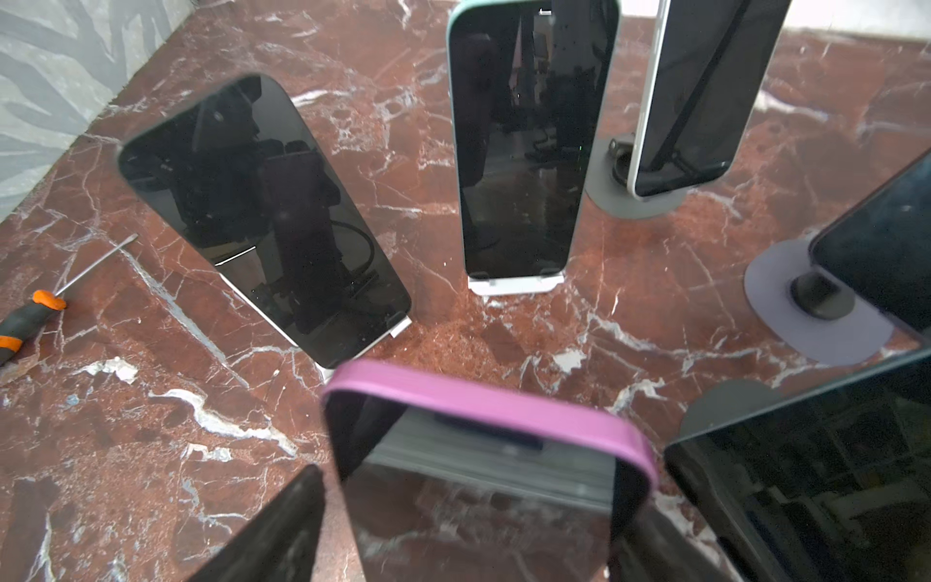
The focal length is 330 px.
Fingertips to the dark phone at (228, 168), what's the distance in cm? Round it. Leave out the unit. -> 15
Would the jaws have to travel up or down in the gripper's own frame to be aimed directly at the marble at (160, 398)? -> down
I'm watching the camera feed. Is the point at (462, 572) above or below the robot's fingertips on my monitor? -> below
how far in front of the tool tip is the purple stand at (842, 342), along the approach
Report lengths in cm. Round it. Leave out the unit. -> 12
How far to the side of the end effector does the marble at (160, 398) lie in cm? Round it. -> left by 22
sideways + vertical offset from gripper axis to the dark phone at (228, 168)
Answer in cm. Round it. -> left by 10, then up by 7
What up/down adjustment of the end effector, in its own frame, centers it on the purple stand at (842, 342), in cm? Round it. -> down by 3
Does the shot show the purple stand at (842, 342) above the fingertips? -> yes
